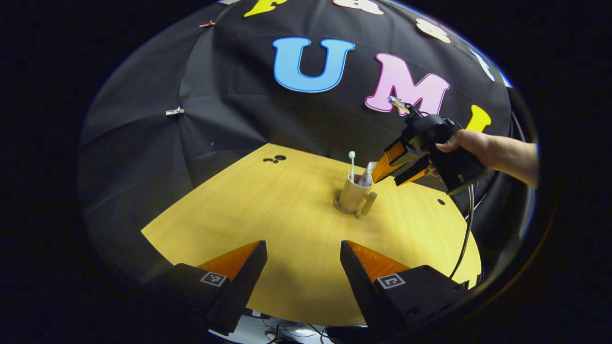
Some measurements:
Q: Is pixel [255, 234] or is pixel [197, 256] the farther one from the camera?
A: pixel [255, 234]
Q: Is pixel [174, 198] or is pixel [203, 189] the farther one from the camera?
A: pixel [174, 198]
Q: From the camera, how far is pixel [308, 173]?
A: 23.7 inches
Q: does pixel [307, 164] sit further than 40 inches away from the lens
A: nope
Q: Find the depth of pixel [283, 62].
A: 18.6 inches
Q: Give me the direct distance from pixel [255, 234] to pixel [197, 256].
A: 5.9 inches
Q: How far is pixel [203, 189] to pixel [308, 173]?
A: 15.3 inches
